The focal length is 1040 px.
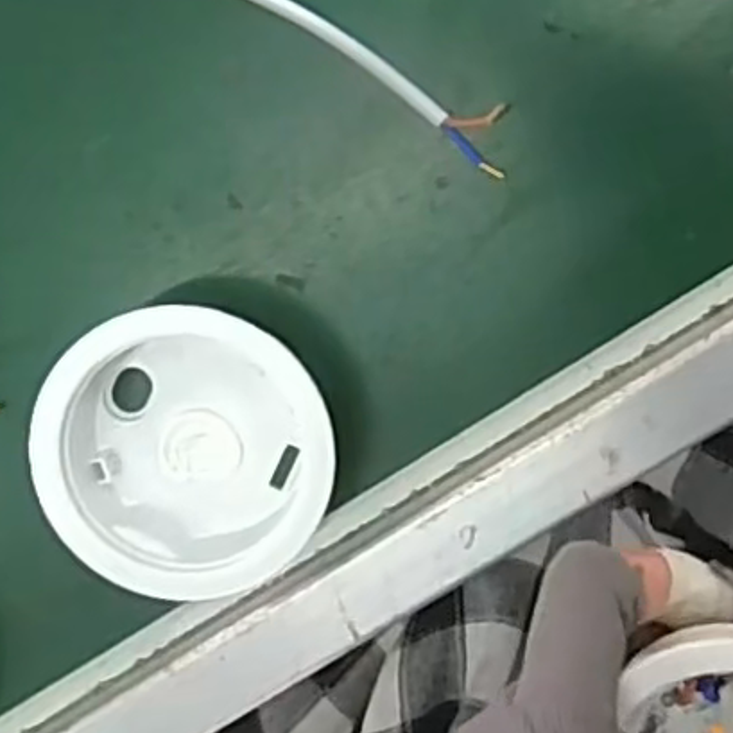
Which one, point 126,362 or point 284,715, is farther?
point 284,715

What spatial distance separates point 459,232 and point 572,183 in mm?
31

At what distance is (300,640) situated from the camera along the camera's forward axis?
287 mm

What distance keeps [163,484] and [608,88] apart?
0.155 m

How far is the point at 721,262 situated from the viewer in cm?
25.5

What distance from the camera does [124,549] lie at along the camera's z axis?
10.79 inches

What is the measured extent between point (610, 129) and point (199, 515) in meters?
0.149

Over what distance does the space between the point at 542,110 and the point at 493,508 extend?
0.332ft

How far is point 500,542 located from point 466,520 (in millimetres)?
10

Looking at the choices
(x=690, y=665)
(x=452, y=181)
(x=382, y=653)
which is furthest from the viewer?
(x=382, y=653)

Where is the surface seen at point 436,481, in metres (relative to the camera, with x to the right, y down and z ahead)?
(0.019, 0.030, 0.282)

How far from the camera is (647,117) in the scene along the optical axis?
0.814ft

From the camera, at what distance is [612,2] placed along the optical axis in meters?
0.241

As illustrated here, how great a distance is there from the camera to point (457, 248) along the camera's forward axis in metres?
0.264

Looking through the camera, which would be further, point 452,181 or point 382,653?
point 382,653

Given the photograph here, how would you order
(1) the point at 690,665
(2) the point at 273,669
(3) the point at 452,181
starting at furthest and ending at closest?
(2) the point at 273,669, (3) the point at 452,181, (1) the point at 690,665

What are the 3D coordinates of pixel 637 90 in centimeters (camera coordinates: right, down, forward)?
(6.7, -6.8, 24.7)

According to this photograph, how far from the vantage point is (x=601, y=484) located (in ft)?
0.859

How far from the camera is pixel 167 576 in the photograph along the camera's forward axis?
0.273 meters

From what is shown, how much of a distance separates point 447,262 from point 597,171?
45 mm

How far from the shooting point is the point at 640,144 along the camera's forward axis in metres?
0.250

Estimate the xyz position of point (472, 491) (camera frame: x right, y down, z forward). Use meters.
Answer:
(0.027, 0.031, 0.268)
